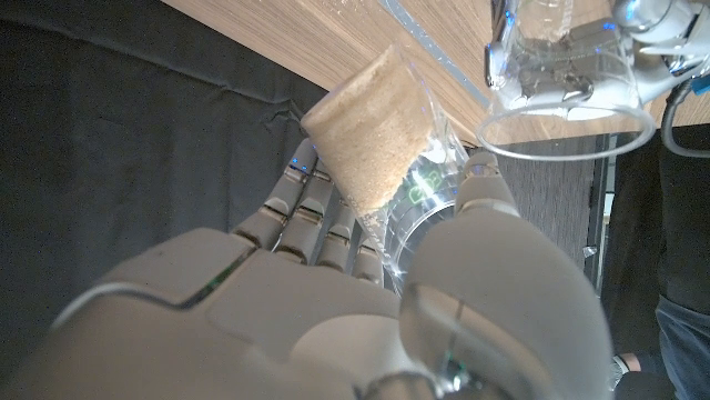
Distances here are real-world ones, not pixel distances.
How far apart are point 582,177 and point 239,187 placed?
7.180 ft

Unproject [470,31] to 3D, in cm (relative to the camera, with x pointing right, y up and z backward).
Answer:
(16.2, 23.8, -35.9)

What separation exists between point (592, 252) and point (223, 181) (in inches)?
82.00

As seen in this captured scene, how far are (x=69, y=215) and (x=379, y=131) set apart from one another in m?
0.461

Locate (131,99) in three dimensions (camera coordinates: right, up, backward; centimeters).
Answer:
(-33.5, 14.8, -36.2)

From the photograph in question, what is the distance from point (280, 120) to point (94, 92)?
262 mm

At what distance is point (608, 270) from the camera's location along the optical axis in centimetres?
147.3

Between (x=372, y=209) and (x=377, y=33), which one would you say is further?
(x=377, y=33)

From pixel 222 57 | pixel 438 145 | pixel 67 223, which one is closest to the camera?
pixel 438 145

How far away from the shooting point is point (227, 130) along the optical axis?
44.6 cm

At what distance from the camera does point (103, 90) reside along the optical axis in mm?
343

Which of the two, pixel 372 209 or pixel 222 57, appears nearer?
pixel 372 209

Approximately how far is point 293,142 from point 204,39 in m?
0.211

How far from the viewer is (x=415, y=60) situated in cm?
43.7

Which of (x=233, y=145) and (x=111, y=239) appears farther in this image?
(x=233, y=145)

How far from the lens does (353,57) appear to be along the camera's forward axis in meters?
0.448

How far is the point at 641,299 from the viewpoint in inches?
51.70

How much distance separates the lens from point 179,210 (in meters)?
0.408

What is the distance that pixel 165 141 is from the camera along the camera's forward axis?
39.1 centimetres

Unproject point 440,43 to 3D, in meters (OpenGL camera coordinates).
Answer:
(0.128, 0.240, -0.388)

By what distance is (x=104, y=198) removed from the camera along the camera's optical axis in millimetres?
351

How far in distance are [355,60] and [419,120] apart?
414mm

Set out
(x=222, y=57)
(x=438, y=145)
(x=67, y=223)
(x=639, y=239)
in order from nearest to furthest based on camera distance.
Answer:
(x=438, y=145) < (x=67, y=223) < (x=222, y=57) < (x=639, y=239)
